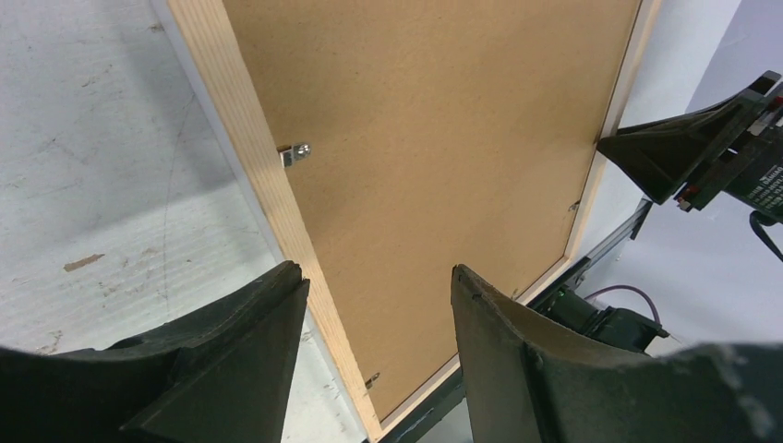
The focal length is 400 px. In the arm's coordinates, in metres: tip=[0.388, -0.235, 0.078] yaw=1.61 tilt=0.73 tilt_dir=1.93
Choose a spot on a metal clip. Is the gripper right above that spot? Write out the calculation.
Metal clip: pixel (295, 152)
Spot straight below the gripper: (295, 200)
Error right in the image ≈ 0.003 m
Error up in the image ≈ 0.024 m
Image right, in the arm's axes = (cos(yaw), sin(yaw)) = (cos(1.61), sin(1.61)) = (-0.039, 0.999)
Image up, in the arm's axes = (-sin(yaw), cos(yaw)) = (-0.999, -0.039)
Move = error right × image right + error up × image up = 0.003 × (-0.039, 0.999) + 0.024 × (-0.999, -0.039) = (-0.024, 0.002) m
New position = tip + move = (0.388, -0.235) + (-0.024, 0.002) = (0.364, -0.233) m
Distance to move = √((-0.024)² + 0.002²) = 0.024 m
Lined up (within 0.02 m)? 0.024 ≥ 0.02, so no
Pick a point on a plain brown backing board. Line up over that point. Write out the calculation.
Plain brown backing board: pixel (441, 96)
Spot straight below the gripper: (295, 200)
Error right in the image ≈ 0.094 m
Error up in the image ≈ 0.026 m
Image right, in the arm's axes = (cos(yaw), sin(yaw)) = (cos(1.61), sin(1.61)) = (-0.039, 0.999)
Image up, in the arm's axes = (-sin(yaw), cos(yaw)) = (-0.999, -0.039)
Move = error right × image right + error up × image up = 0.094 × (-0.039, 0.999) + 0.026 × (-0.999, -0.039) = (-0.030, 0.093) m
New position = tip + move = (0.388, -0.235) + (-0.030, 0.093) = (0.358, -0.142) m
Distance to move = √((-0.030)² + 0.093²) = 0.098 m
Lined up before the move (within 0.02 m)? 0.098 ≥ 0.02, so no
